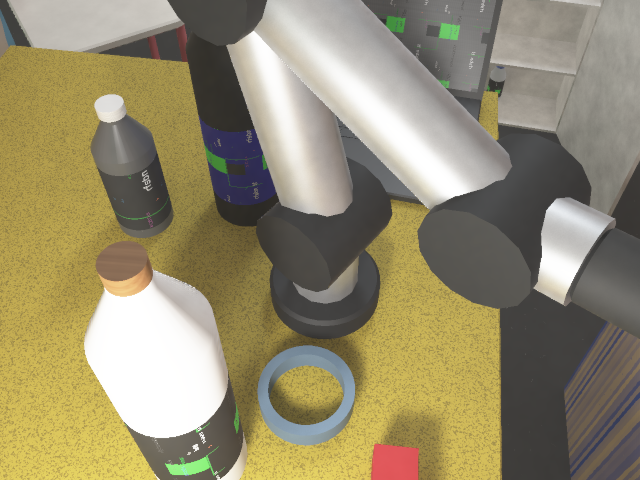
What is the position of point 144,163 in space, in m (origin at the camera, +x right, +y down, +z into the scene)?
(-0.194, -0.085, 0.710)

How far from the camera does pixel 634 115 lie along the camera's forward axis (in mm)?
1713

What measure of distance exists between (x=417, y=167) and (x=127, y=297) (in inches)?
8.68

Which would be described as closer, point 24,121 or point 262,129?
point 262,129

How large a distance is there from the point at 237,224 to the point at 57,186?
0.832ft

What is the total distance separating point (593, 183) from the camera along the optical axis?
1.970 meters

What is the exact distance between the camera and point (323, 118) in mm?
538

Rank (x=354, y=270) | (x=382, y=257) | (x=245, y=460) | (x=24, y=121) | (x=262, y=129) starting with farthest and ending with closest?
(x=24, y=121) → (x=382, y=257) → (x=354, y=270) → (x=245, y=460) → (x=262, y=129)

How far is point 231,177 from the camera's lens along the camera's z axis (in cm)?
73.6

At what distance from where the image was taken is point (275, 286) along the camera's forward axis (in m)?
0.701

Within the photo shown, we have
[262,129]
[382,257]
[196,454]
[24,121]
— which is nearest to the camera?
[196,454]

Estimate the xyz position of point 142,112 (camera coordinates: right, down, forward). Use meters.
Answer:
(-0.261, -0.187, 0.942)

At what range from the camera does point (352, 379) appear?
642 mm

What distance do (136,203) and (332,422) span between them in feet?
1.109

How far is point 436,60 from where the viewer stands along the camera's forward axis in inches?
36.62

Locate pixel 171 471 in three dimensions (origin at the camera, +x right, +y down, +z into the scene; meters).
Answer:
(-0.122, 0.190, 0.526)

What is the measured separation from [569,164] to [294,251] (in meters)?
0.256

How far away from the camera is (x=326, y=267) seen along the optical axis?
0.587m

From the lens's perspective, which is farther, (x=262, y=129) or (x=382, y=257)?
(x=382, y=257)

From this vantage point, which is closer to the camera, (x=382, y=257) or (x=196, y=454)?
(x=196, y=454)

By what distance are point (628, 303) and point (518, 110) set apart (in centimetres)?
200.4

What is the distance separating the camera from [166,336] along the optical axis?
402 mm

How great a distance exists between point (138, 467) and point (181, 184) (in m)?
0.375
